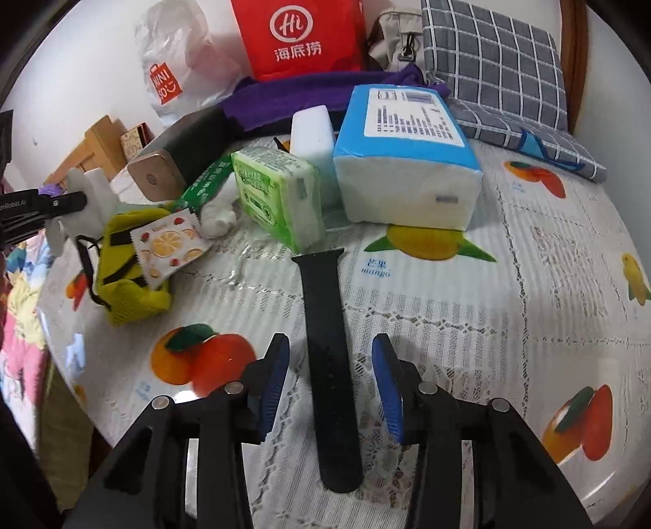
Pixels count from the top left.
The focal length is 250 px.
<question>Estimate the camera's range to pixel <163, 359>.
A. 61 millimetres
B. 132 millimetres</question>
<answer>B</answer>
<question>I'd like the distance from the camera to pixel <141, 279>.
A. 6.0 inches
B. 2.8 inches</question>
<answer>A</answer>
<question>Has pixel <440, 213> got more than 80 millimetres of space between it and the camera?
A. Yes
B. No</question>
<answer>A</answer>
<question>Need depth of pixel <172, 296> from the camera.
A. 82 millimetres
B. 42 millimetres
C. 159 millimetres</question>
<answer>C</answer>
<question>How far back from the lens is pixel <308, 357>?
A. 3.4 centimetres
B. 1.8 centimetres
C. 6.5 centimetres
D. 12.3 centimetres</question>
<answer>D</answer>
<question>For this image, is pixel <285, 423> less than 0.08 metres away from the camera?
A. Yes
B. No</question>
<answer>B</answer>
